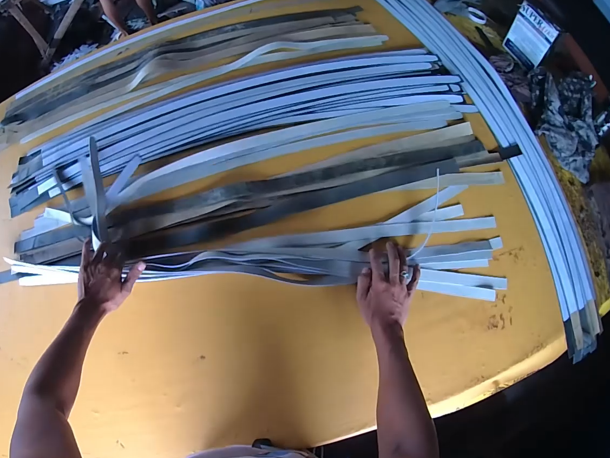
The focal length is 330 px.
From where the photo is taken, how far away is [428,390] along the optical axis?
55.6 cm

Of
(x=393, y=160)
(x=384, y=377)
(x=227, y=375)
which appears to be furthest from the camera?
(x=393, y=160)

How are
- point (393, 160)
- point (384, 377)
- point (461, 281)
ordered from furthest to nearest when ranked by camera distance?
1. point (393, 160)
2. point (461, 281)
3. point (384, 377)

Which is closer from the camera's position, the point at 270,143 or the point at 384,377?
the point at 384,377

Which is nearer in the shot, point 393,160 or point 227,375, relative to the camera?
point 227,375

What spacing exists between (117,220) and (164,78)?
0.400 metres

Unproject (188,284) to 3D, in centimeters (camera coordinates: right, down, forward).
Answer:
(-21.1, 10.0, 57.7)

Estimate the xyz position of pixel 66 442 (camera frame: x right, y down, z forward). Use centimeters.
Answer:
(-22.2, 20.8, 21.1)

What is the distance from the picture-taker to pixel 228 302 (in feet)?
1.905

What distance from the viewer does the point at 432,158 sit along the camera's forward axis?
706mm

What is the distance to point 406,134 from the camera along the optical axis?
28.09 inches

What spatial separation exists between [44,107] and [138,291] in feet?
2.224

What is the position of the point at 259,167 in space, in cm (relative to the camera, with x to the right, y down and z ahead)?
(-8.9, -12.5, 66.4)

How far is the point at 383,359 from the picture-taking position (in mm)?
504

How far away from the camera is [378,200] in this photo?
0.660 meters

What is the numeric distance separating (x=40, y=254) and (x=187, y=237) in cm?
37.8

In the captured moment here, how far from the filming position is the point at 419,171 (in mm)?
692

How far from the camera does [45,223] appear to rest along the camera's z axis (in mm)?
608

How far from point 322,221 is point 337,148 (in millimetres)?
164

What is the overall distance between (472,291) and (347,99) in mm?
477

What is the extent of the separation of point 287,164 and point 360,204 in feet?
0.543

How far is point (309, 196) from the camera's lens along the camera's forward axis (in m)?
0.652
